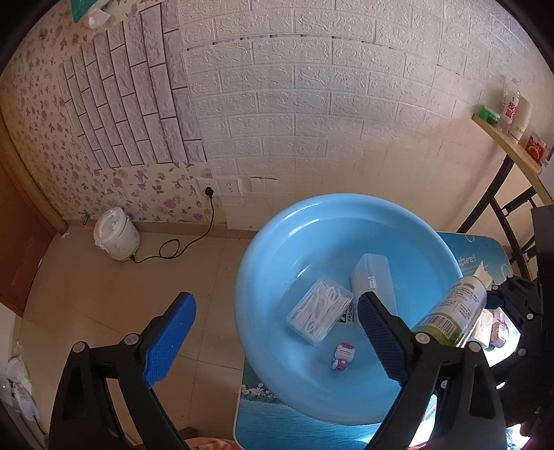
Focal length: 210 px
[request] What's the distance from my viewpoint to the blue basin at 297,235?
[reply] 256 mm
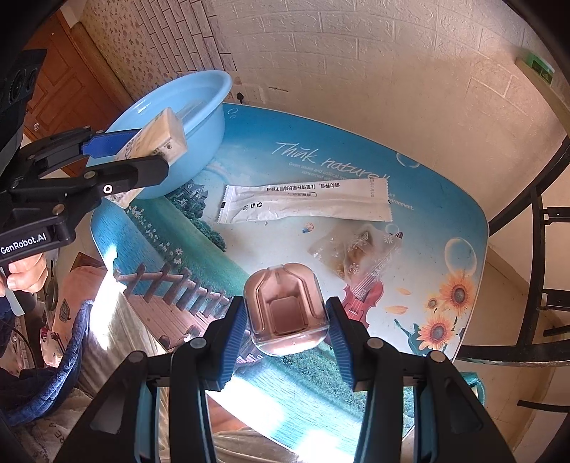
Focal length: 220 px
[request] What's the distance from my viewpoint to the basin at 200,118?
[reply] 182 mm
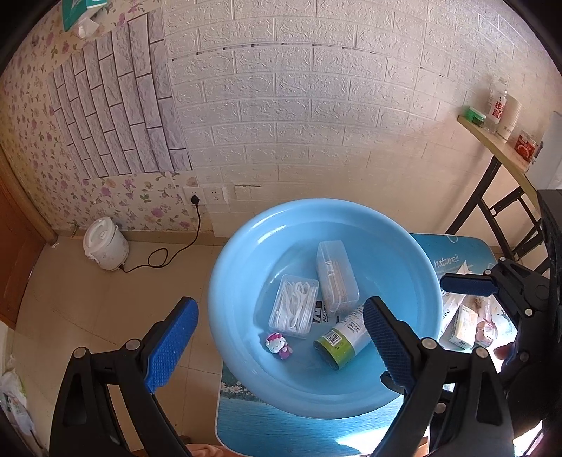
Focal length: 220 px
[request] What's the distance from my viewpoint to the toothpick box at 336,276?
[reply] 247 mm
